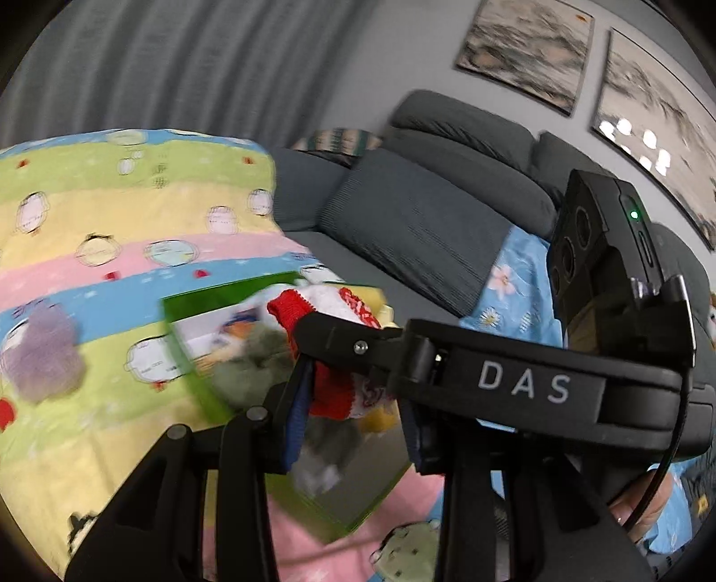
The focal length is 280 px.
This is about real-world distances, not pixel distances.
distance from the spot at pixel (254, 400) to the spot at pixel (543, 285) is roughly 0.754 m
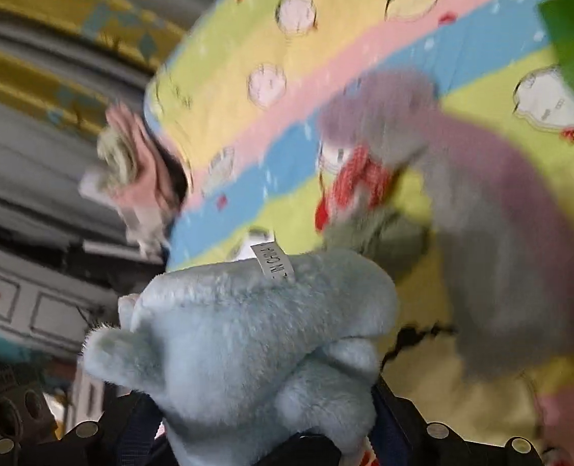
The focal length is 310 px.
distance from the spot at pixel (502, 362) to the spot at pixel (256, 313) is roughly 0.135 m
